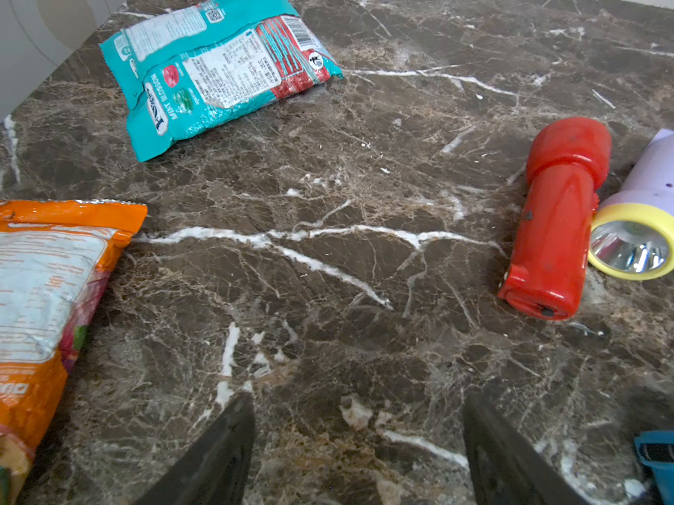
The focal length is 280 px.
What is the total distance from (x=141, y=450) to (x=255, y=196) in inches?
5.58

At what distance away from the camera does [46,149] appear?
8.63 inches

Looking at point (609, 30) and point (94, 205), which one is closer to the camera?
point (94, 205)

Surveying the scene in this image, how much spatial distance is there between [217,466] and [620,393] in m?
0.199

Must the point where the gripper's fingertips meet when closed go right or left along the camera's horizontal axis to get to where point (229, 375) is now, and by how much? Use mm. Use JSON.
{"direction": "left", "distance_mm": 63}

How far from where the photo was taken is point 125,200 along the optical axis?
200mm

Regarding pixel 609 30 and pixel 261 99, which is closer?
pixel 261 99

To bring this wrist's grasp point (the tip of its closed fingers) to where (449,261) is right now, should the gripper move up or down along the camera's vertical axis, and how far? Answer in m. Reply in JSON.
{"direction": "up", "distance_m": 0.044}

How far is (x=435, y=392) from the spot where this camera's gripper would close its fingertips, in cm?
7.1

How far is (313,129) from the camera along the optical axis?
0.744 ft

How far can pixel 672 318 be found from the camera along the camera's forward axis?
6.29 inches

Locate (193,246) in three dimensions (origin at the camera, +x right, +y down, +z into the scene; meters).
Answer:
(-0.089, -0.004, 0.185)

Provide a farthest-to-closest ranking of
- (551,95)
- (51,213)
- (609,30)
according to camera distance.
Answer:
1. (609,30)
2. (551,95)
3. (51,213)

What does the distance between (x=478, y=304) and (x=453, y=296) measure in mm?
16

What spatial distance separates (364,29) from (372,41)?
2.1 centimetres

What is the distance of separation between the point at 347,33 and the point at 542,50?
199 mm

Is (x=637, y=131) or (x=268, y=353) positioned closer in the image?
(x=268, y=353)

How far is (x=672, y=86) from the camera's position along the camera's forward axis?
0.822 ft

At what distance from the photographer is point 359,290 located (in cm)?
17.1

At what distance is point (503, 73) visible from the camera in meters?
0.257

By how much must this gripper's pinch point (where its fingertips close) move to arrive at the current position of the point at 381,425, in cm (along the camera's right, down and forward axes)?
(1.5, 3.1, 4.6)

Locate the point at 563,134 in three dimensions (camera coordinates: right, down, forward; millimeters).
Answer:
(144, -70, 169)

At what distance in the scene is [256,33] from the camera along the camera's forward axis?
0.736 ft

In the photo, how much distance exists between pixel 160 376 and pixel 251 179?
0.410ft

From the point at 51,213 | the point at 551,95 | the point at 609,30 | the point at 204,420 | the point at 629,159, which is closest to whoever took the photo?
the point at 204,420

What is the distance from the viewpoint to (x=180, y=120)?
21.0 centimetres

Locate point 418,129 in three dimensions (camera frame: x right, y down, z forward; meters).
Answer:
(0.067, -0.094, 0.227)
